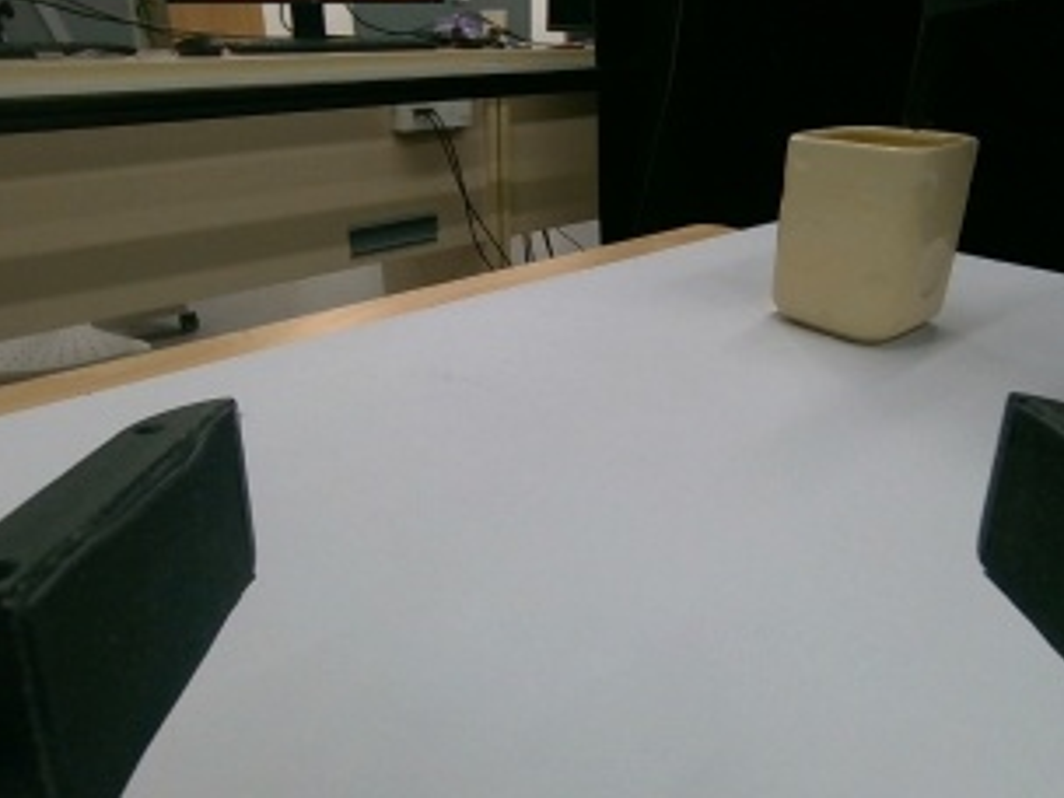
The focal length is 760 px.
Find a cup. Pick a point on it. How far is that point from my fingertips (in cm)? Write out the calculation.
Where the fingertips would meet: at (598, 429), depth ≈ 11.4 cm
Cup: at (873, 197), depth ≈ 39.4 cm
Forward = object depth - fingertip depth = 39.4 - 11.4 = 28.0 cm
Right of the fingertips ≈ 16.7 cm
Down from the fingertips ≈ -10.2 cm
Total distance = √(forward² + right² + down²) = √(28.0² + 16.7² + (-10.2)²) = 34.2 cm
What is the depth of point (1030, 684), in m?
0.21
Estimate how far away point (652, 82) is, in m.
1.40
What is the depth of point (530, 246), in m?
1.84
